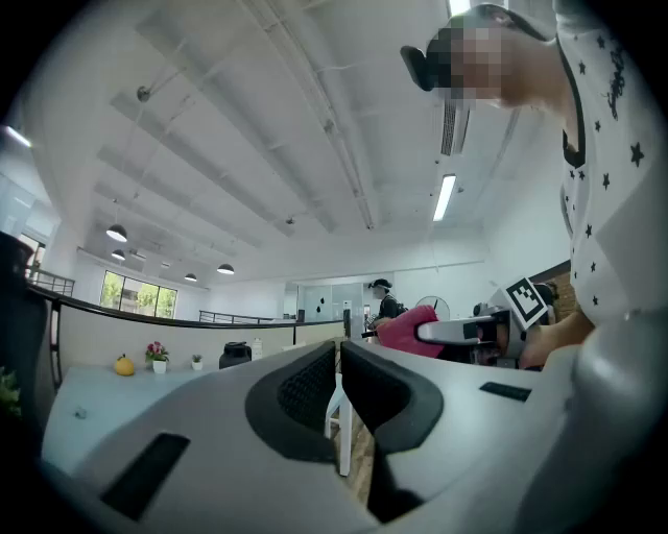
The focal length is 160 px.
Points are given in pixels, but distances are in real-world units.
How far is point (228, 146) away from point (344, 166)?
209.6cm

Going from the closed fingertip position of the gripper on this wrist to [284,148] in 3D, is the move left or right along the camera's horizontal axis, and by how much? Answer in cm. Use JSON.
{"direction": "left", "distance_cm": 84.2}

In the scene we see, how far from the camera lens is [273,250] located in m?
5.27

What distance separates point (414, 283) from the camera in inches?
140.11

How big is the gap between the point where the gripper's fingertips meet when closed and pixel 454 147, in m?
2.39

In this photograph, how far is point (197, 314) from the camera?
5058 millimetres

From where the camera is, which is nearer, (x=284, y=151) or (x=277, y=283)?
(x=284, y=151)

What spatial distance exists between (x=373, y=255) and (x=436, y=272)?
66.08 inches

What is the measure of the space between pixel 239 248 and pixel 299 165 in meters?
4.27

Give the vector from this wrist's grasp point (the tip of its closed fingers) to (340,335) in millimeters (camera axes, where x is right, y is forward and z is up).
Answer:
(119, 2807, -1366)

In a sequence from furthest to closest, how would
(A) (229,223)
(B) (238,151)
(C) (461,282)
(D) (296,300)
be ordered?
(D) (296,300) → (A) (229,223) → (C) (461,282) → (B) (238,151)

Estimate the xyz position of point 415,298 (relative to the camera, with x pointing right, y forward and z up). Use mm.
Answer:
(1940, 3451, -854)

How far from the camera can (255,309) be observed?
4885 millimetres

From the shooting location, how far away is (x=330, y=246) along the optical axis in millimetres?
4637

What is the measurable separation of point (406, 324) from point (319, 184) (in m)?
3.37

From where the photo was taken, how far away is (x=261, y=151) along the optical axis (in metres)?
2.08

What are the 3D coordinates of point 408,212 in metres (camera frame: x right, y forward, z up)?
(1.843, 3.595, 1.263)

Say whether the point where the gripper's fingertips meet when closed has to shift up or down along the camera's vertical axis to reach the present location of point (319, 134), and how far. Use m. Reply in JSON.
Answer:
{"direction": "up", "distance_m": 2.041}

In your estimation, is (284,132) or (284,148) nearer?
(284,132)

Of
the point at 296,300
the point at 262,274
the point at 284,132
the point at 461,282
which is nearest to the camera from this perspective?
the point at 284,132

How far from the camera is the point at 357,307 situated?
18.204 ft

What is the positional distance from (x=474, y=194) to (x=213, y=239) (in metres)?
7.47

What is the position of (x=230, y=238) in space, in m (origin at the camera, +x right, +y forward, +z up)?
(-3.493, 4.698, 0.831)

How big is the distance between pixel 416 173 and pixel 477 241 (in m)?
2.57

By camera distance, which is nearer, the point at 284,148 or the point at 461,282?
the point at 284,148

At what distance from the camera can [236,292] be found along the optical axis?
17.311 feet

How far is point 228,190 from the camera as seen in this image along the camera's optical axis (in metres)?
2.90
